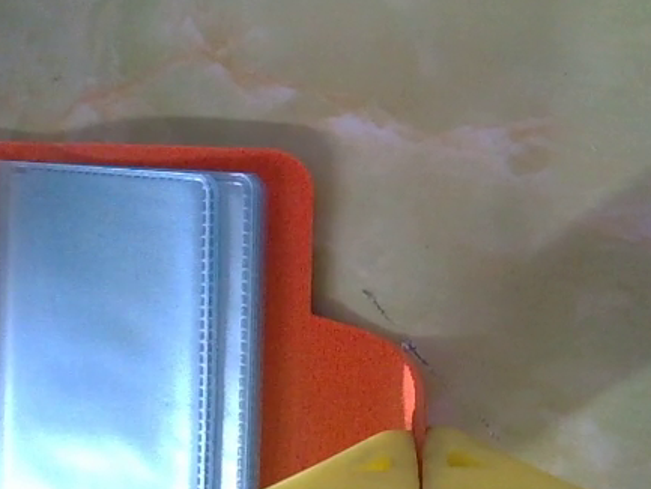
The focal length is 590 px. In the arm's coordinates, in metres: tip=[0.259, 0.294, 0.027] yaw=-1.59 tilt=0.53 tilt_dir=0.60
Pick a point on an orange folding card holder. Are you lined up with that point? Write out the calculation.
Orange folding card holder: at (339, 385)
Going straight down, the gripper lands at: (445, 431)
Offset right in the picture ≈ -0.019 m
Offset up in the picture ≈ 0.009 m
Picture right, in the arm's axes = (cos(yaw), sin(yaw)) = (cos(-1.59), sin(-1.59)) = (-0.019, -1.000)
Picture up, in the arm's axes = (-sin(yaw), cos(yaw)) = (1.000, -0.019)
Move = offset right × picture right + offset up × picture up = -0.019 × (-0.019, -1.000) + 0.009 × (1.000, -0.019) = (0.009, 0.019) m
Target = tip + move = (0.259, 0.294) + (0.009, 0.019) = (0.268, 0.313) m
Distance to move = √(0.009² + 0.019²) = 0.021 m
Lined up (within 0.02 m)? 0.021 ≥ 0.02, so no
